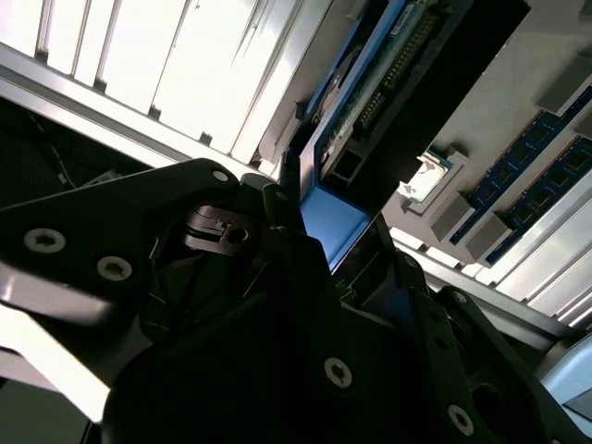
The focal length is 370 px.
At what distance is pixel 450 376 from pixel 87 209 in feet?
0.27

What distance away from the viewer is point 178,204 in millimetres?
90

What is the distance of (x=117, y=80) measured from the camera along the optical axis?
0.25 metres

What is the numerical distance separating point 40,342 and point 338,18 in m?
0.23

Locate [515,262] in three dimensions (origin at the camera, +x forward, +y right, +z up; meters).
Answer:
(0.317, 0.193, -0.037)

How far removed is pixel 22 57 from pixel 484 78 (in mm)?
305

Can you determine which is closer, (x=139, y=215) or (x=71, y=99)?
(x=139, y=215)

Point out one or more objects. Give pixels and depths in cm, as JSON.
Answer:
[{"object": "blue bracket", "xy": [335, 219], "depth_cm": 11.8}]

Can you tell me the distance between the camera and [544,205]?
253 mm

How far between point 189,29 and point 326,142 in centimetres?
15.4

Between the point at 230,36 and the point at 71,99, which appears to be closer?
the point at 230,36

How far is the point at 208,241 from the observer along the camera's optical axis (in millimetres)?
105

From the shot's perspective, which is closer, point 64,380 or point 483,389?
point 64,380

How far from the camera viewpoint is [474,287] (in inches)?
13.06

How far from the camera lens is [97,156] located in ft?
3.79

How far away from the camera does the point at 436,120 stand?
0.340 ft

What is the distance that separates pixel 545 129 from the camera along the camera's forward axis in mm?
233

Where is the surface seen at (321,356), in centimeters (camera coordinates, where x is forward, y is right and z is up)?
(6.6, 0.5, -2.5)
